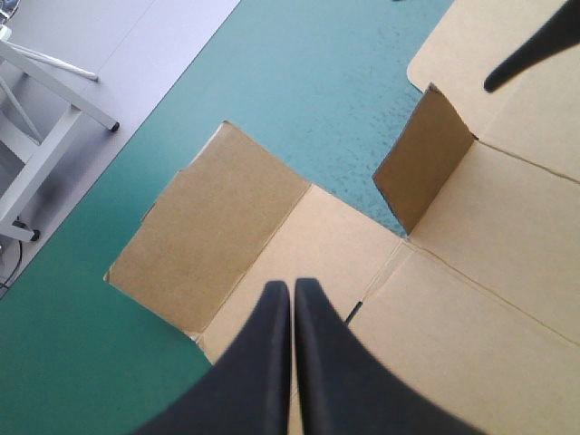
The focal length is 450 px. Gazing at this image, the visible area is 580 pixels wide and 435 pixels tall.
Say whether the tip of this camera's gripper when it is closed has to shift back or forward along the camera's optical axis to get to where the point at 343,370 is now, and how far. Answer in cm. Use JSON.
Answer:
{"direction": "back", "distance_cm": 4.5}

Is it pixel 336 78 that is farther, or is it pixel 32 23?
pixel 32 23

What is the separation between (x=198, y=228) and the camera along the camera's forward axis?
0.399 meters

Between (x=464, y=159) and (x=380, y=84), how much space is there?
0.115 meters

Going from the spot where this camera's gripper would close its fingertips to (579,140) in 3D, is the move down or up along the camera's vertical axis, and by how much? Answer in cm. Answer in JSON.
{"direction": "up", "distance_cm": 7.2}

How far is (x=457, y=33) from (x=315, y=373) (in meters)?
0.412

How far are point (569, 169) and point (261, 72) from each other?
0.318 m

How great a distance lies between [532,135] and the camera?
0.347m

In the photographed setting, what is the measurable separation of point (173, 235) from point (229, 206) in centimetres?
5.5

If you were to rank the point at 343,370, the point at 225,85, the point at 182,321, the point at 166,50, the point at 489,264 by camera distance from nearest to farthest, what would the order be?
1. the point at 343,370
2. the point at 489,264
3. the point at 182,321
4. the point at 225,85
5. the point at 166,50

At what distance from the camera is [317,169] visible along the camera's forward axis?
0.422m

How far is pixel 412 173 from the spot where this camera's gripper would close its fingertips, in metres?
0.234

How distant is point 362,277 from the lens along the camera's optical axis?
36.1 centimetres

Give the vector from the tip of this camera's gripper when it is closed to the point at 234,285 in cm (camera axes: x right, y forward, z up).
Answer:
(-4.9, 29.1, -5.1)

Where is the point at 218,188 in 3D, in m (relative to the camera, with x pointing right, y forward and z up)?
(-0.061, 0.402, 0.006)

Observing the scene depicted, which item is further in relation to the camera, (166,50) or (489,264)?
(166,50)

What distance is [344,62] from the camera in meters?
0.460

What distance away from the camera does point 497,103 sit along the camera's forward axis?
37.0cm

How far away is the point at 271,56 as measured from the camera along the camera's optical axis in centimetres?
51.0

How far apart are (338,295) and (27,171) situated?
1.569 m

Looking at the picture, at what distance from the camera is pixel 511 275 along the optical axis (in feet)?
1.032

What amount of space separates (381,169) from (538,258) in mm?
125

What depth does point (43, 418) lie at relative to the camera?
44.7 centimetres

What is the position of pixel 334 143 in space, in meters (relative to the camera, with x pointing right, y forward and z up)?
(0.046, 0.425, 0.049)

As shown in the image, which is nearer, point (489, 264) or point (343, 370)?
point (343, 370)

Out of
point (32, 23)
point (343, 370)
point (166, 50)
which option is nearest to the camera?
point (343, 370)

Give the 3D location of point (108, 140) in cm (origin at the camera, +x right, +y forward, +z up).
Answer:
(-68.8, 174.1, 21.3)
